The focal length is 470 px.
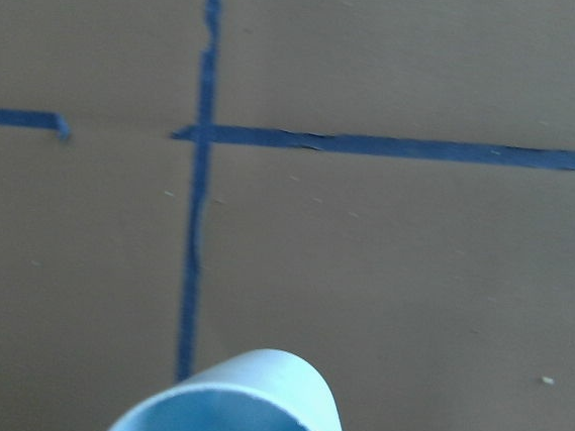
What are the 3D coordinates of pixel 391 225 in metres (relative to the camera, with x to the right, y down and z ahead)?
(0.055, 0.005, 0.243)

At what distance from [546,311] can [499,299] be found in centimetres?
2.3

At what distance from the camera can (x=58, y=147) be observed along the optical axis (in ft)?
0.908

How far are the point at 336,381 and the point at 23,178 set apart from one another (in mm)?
214

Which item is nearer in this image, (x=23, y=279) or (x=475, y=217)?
(x=475, y=217)

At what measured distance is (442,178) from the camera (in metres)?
0.239

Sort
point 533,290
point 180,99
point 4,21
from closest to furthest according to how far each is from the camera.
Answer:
point 533,290
point 180,99
point 4,21

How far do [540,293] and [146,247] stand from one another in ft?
0.691

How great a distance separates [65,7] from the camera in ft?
0.912

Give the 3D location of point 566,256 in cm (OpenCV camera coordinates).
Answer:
(13.9, 2.1, 22.8)

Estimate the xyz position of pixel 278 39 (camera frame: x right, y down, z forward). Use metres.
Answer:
(-0.005, -0.096, 0.255)

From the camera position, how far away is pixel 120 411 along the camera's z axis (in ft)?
0.878

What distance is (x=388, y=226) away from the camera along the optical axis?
243mm

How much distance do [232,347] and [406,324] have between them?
0.309 ft

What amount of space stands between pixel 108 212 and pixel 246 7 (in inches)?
5.45

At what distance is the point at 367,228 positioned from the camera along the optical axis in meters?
0.245

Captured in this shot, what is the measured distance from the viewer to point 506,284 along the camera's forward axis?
0.764ft

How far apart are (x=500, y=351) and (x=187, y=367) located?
166 mm

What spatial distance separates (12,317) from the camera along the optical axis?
11.03 inches

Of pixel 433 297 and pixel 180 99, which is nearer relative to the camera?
pixel 433 297

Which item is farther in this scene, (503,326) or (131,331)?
(131,331)

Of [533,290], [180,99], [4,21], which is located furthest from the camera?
[4,21]

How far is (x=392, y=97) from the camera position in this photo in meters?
0.244
